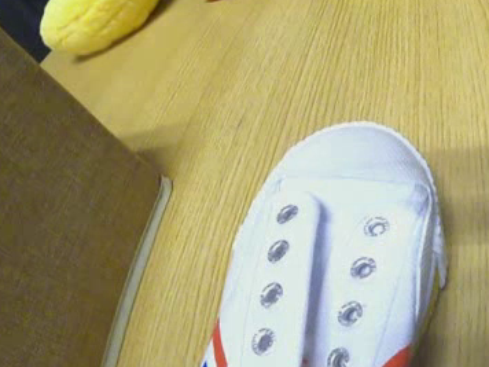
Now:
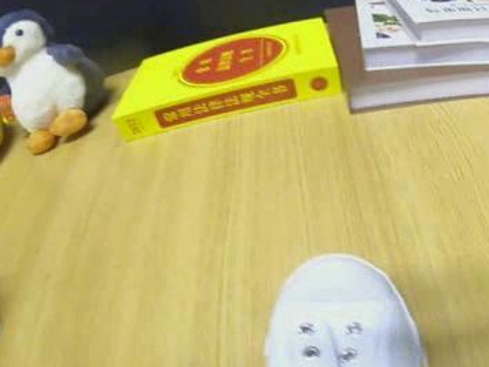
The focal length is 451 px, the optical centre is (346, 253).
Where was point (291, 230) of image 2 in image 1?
out of view
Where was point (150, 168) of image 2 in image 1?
[380, 12]
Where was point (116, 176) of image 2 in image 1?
[339, 16]
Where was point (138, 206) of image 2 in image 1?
[381, 47]
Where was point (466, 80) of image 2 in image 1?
out of view
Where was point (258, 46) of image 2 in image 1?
out of view
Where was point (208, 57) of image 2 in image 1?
out of view
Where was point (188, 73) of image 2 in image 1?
out of view
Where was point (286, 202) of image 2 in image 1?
out of view
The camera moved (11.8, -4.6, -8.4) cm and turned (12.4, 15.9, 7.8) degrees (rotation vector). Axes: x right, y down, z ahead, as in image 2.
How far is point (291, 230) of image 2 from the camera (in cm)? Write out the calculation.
In image 1: out of view, so can't triangulate
Depth ≈ 34.1 cm
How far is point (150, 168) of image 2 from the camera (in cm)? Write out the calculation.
In image 1: (380, 12)
Lens distortion: too large to triangulate
Depth ≈ 42.0 cm
